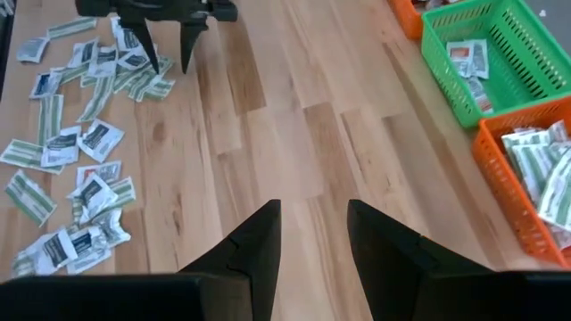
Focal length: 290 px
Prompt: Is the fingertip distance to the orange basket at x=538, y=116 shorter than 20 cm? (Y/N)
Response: N.

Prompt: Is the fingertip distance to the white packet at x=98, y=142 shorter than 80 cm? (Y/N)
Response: Y.

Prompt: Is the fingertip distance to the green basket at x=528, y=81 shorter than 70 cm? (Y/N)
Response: Y.

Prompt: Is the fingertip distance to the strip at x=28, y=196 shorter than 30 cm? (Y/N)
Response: N.

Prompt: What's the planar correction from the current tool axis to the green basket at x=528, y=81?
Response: 27.0 cm to the right, 2.4 cm up.

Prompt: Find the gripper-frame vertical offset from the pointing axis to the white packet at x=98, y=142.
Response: 5.9 cm down.

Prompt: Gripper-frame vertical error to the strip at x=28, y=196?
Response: 12.1 cm down.

